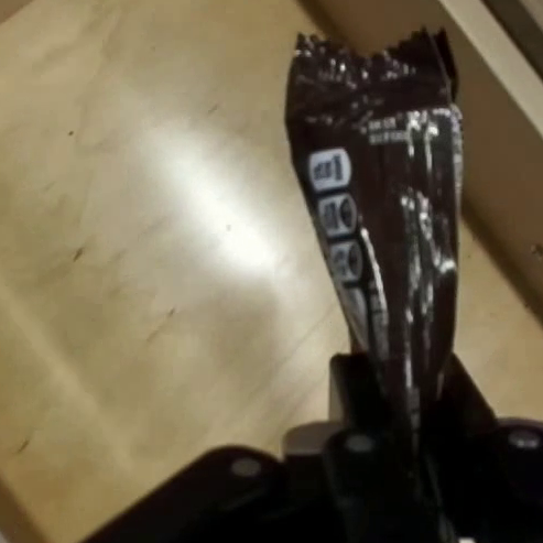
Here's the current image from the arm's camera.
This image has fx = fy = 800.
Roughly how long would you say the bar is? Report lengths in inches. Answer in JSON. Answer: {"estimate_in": 2.5}
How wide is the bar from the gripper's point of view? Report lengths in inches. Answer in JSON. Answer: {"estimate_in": 1.0}
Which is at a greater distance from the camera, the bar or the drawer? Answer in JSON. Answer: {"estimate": "drawer"}
